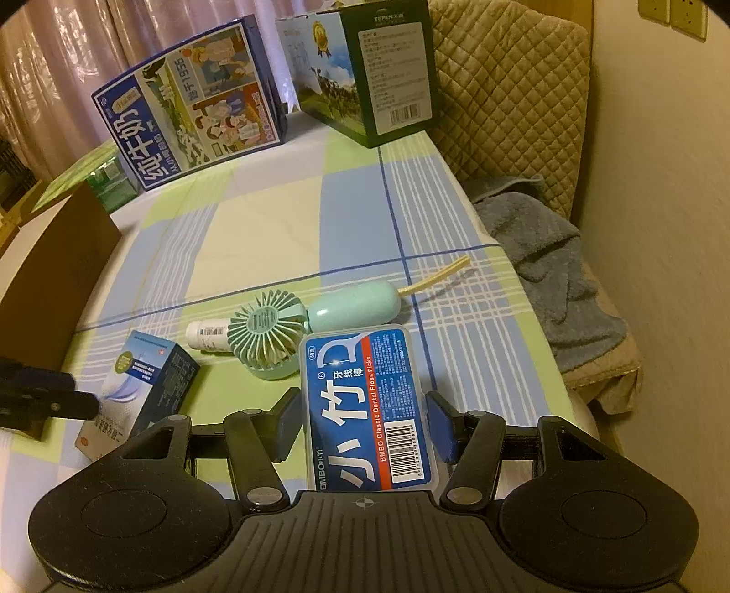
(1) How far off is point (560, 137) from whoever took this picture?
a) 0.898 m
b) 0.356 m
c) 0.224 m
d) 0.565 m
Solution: d)
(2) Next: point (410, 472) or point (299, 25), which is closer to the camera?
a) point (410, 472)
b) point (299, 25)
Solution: a)
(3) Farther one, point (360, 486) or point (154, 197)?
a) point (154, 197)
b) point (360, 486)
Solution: a)
